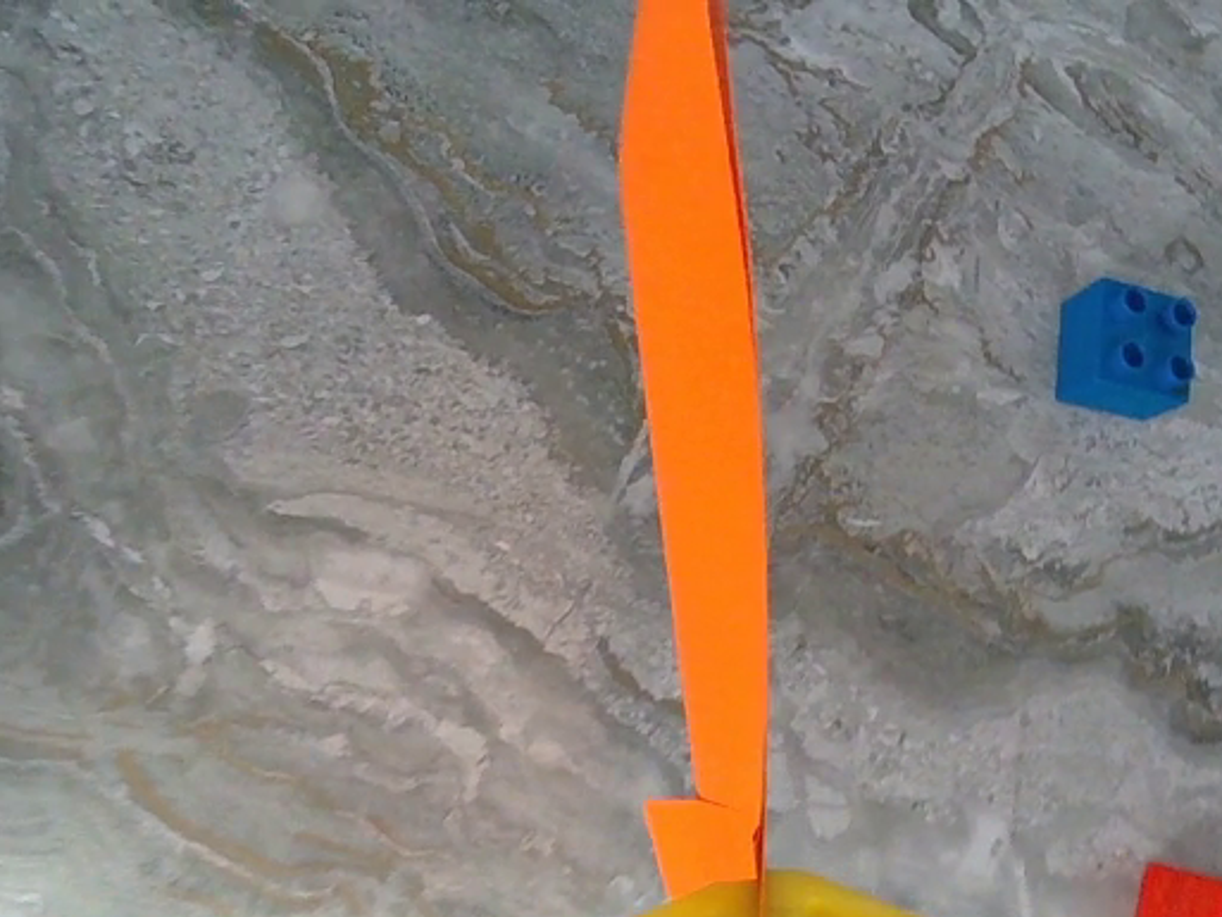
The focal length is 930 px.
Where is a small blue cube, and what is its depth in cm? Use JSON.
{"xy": [1125, 334], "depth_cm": 26.0}
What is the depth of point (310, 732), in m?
0.21
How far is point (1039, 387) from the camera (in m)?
0.27
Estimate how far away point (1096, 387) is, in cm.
26.2
